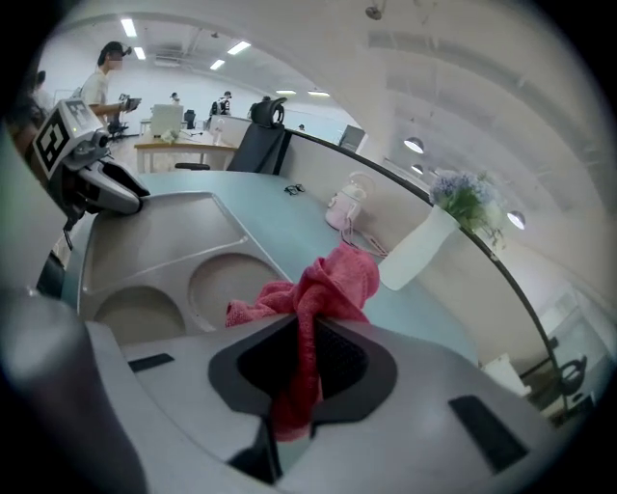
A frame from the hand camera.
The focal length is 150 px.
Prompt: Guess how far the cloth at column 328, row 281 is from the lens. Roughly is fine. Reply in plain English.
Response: I'd estimate 4 in.

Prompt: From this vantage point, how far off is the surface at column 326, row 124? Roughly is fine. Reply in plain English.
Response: That's 169 in.

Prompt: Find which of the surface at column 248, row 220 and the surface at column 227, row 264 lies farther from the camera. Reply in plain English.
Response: The farther one is the surface at column 248, row 220.

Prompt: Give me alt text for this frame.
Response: Wrist camera view of a gripper holding a reddish-pink cloth above a tabletop.

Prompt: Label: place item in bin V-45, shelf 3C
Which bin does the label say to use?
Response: Bin V-45

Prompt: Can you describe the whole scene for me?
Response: A fisheye view looks past a gripper pinching a reddish-pink cloth above a pale blue table. A grey compartment tray sits on the left near another device with a black-and-white marker, while a pink bottle and a white vase of flowers stand by a low partition. Behind that is a bright room with ceiling lights, a wooden table and a few people.

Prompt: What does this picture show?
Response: A gripper holds a reddish-pink cloth over a pale blue table with a grey compartment tray, a pink bottle and a white vase of flowers, in a bright open room.

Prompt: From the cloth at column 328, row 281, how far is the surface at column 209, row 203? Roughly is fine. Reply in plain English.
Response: Looks like 9 in.

